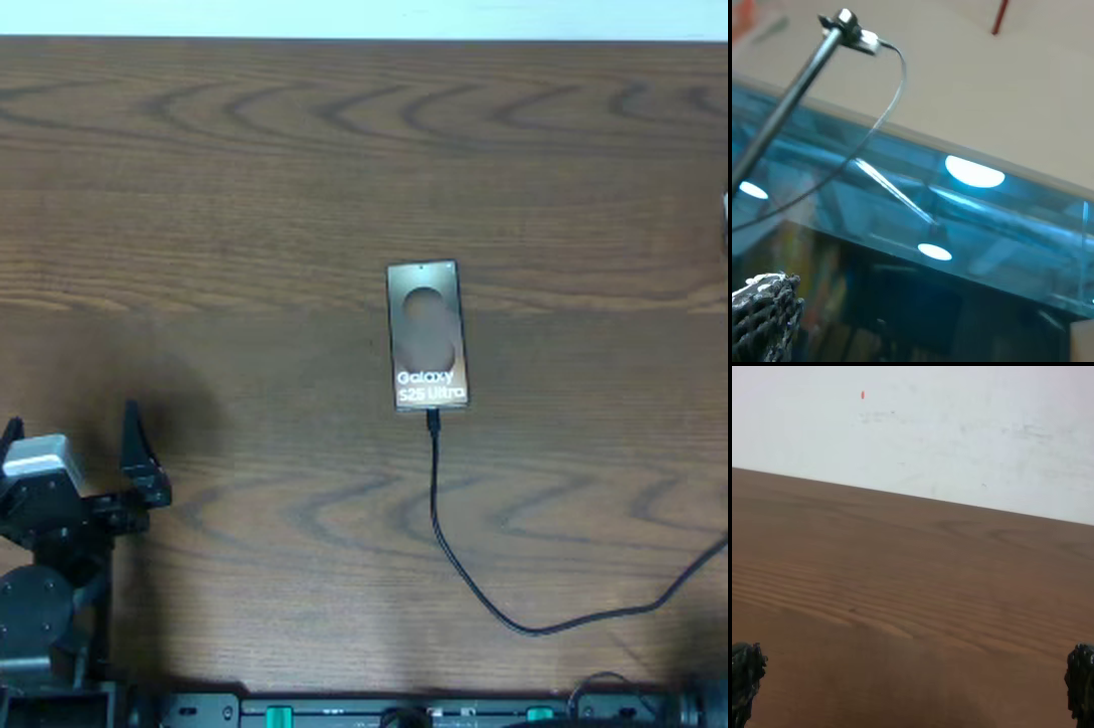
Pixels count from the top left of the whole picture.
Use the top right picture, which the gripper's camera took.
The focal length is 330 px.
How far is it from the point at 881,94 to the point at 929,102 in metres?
0.198

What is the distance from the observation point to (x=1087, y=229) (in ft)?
6.352

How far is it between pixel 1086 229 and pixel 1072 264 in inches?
10.34

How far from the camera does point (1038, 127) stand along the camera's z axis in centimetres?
123.3

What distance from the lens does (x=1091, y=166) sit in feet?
3.971

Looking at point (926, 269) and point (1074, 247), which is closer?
point (1074, 247)

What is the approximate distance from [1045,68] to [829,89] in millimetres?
861

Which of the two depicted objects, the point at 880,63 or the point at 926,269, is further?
the point at 926,269

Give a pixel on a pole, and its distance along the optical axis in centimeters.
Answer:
[766, 131], 38.9 centimeters

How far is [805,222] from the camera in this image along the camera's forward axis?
87.70 inches

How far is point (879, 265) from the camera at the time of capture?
225.7 centimetres

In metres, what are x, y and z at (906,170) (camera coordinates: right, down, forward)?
(-0.034, -0.065, 2.032)

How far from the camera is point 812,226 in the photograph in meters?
2.243

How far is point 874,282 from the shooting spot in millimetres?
2191

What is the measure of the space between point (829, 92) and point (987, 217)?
119.2 centimetres

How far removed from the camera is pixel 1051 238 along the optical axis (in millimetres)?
1987

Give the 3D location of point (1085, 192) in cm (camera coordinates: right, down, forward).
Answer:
(67.9, 4.6, 121.5)

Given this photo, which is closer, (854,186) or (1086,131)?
(1086,131)
